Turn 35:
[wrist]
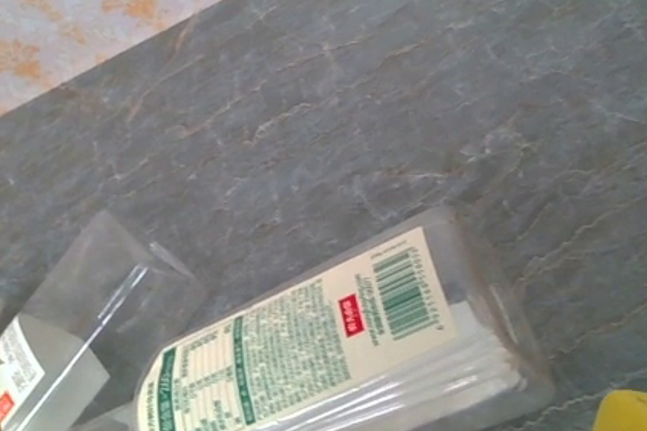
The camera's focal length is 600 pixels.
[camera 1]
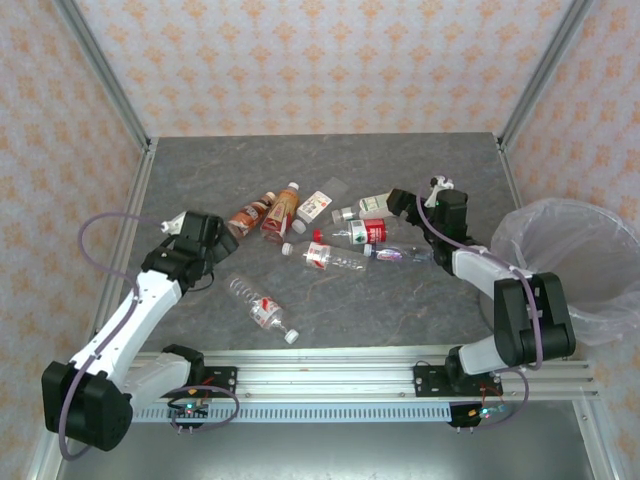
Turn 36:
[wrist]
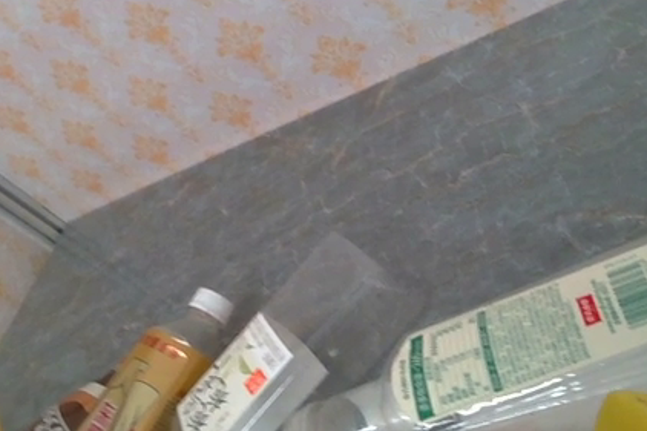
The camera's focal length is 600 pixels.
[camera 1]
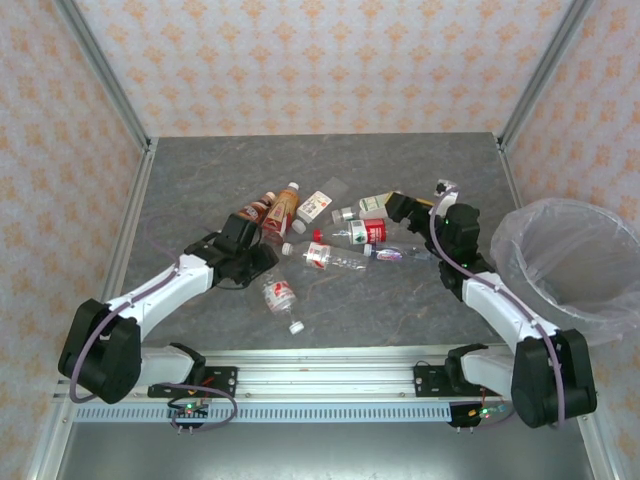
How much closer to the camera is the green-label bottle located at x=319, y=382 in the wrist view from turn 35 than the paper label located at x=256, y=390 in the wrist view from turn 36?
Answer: 16.0 centimeters
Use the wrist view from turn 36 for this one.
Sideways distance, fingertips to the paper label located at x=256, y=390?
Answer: 2.1 centimeters to the left
